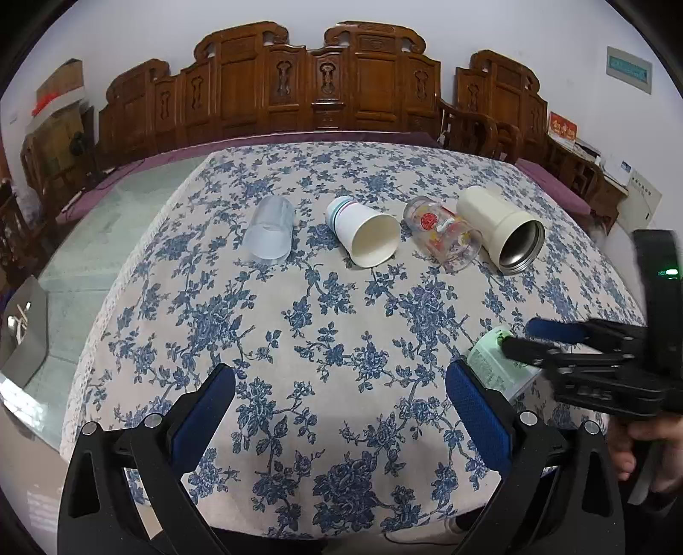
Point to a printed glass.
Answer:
(446, 238)

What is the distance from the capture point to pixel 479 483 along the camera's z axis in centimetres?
15.3

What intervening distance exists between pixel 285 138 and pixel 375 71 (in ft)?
1.987

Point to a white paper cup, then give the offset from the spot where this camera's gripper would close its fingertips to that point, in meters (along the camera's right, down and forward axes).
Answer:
(366, 237), offset (0.029, -0.095, 0.165)

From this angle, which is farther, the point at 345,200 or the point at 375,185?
the point at 375,185

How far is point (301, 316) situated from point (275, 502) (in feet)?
0.594

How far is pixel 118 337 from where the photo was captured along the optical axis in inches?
9.03

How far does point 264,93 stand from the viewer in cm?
102.3

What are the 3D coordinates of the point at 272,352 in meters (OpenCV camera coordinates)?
(-0.065, 0.059, 0.237)

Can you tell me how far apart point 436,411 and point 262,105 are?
144.4 cm

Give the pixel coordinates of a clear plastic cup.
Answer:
[270,232]

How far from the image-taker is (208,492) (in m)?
0.143

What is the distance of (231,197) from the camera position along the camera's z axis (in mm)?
435

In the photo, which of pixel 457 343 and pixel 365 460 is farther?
pixel 457 343

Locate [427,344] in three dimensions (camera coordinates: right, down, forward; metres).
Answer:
(0.086, 0.054, 0.248)

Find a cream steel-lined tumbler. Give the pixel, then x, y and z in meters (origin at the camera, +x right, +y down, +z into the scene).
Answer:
(502,228), at (0.203, -0.078, 0.281)

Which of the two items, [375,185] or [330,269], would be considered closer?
[330,269]

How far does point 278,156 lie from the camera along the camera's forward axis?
57.7 centimetres

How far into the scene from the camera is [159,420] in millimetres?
64

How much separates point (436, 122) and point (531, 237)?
1.198m

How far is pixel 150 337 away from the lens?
235 millimetres
